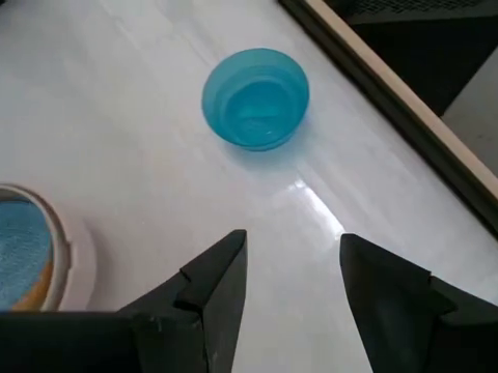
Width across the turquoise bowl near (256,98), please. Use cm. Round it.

12

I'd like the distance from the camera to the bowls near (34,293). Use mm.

291

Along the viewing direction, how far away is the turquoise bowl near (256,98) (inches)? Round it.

16

